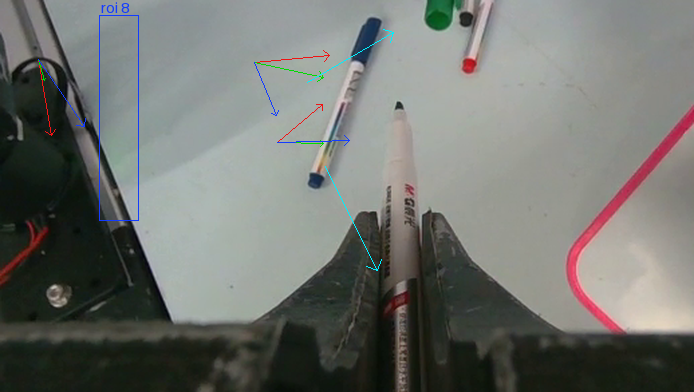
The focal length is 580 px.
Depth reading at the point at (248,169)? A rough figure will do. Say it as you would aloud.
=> Forty centimetres.
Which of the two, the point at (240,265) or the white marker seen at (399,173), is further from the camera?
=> The point at (240,265).
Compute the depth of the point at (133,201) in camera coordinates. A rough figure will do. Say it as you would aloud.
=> Forty centimetres.
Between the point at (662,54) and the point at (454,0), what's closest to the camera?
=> The point at (454,0).
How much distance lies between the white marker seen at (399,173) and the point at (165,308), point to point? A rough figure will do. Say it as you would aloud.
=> Twenty-seven centimetres.
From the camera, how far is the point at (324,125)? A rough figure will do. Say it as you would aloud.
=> Forty centimetres.
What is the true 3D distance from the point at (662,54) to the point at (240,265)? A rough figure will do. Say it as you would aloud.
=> Thirty-three centimetres.
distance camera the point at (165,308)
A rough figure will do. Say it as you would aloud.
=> Thirty-seven centimetres.
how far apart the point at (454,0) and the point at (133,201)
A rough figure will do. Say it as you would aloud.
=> Twenty-seven centimetres.
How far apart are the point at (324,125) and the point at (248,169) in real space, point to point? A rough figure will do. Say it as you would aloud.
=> Six centimetres.
